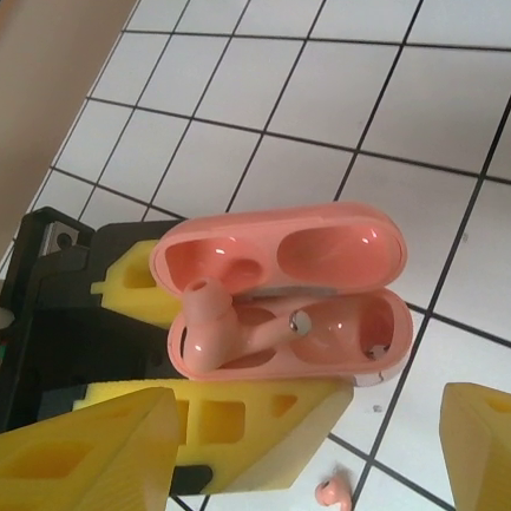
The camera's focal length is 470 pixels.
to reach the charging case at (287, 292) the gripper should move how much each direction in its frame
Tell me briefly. Approximately 5 millimetres to the left, 10 millimetres up and 28 millimetres forward.
